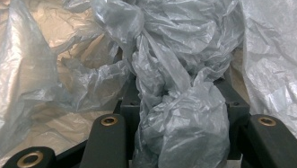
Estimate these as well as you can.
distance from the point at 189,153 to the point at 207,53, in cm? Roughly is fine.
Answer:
~4 centimetres.
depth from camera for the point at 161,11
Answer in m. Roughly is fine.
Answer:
~0.09 metres.
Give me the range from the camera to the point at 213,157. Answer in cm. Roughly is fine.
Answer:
~7 centimetres.
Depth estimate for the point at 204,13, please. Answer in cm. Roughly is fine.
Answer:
~9 centimetres.
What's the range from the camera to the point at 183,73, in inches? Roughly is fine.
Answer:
~3 inches.
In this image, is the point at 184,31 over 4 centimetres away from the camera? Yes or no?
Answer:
Yes.
